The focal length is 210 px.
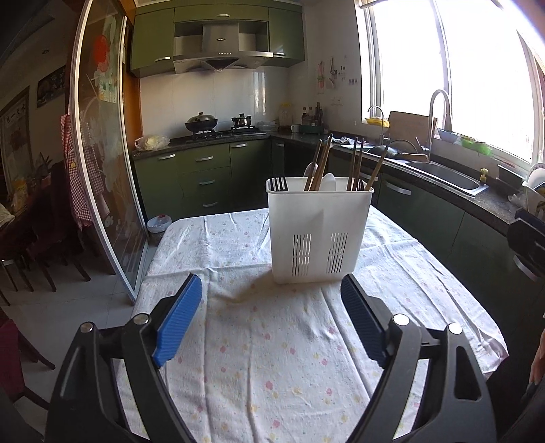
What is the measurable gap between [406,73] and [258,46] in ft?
5.20

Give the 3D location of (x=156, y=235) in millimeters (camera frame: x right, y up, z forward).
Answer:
(-989, -106, 1620)

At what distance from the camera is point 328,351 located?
0.711 feet

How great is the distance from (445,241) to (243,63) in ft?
7.44

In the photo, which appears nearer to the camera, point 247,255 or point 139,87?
point 247,255

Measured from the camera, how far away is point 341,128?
66.77 inches

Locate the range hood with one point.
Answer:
[220,39]

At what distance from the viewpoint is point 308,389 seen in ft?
0.57

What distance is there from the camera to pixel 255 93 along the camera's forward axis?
2080 millimetres

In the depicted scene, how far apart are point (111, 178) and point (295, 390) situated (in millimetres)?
1467

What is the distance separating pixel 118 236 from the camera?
105.8 cm

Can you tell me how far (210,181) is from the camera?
1.82 metres

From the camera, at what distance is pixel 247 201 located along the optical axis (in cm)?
206.7

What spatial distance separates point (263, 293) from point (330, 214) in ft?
0.51

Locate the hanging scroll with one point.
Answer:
[15,126]

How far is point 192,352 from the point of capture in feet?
0.71

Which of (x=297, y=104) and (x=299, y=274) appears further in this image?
(x=297, y=104)

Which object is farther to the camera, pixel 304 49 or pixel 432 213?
pixel 304 49

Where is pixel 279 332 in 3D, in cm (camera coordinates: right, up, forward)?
(1.2, -14.3, 24.8)
